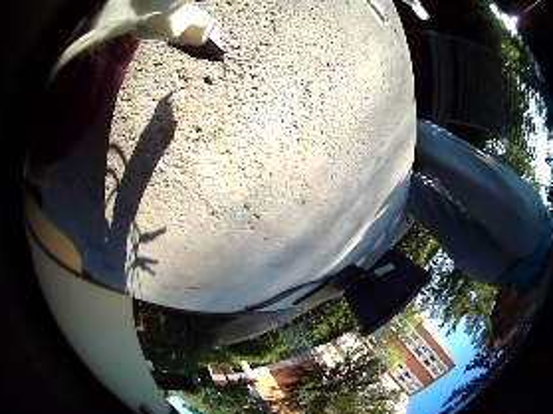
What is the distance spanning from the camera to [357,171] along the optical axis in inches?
6.77

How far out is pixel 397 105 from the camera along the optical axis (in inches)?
5.07

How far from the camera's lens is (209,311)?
0.998 feet

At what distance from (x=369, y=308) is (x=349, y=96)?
94.5 cm

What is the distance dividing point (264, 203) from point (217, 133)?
76 millimetres

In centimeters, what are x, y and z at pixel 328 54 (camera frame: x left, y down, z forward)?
(-3.8, -11.8, 7.4)

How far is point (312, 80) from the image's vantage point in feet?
0.284

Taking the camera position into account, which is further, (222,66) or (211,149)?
(211,149)

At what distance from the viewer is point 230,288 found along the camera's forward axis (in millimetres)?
238

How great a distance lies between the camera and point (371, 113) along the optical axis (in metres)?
0.124

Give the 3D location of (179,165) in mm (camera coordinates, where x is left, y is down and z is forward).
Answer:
(70, -27, 94)

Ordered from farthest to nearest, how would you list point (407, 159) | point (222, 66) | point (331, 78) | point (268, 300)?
1. point (268, 300)
2. point (407, 159)
3. point (331, 78)
4. point (222, 66)

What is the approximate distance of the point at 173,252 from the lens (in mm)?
143

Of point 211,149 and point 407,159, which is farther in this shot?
point 407,159

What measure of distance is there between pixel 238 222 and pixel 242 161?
0.064 metres

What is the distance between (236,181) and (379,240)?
536 millimetres

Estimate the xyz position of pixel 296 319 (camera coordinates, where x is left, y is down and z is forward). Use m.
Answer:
(-0.482, 3.275, 3.744)

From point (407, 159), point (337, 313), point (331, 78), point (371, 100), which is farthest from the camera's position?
point (337, 313)

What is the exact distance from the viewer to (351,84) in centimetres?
9.6

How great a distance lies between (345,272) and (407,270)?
50.3 centimetres

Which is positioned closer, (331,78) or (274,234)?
(331,78)

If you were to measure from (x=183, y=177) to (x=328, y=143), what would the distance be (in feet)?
0.422

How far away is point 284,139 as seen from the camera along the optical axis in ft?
0.366
